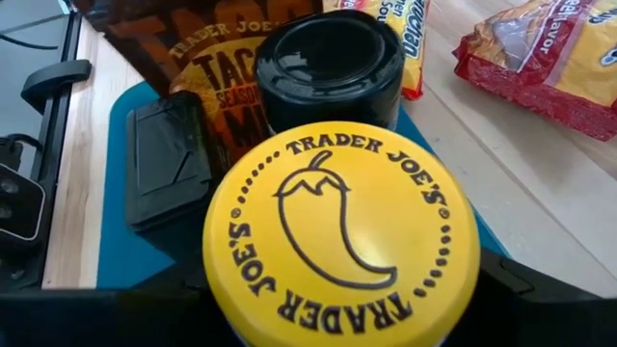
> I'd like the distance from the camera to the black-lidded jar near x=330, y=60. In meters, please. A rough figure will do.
0.09
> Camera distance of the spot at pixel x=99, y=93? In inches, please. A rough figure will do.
11
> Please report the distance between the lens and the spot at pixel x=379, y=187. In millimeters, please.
62
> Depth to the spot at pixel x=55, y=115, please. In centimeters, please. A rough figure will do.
27
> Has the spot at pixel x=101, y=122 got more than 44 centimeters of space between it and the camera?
No
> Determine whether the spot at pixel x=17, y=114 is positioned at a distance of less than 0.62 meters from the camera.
Yes
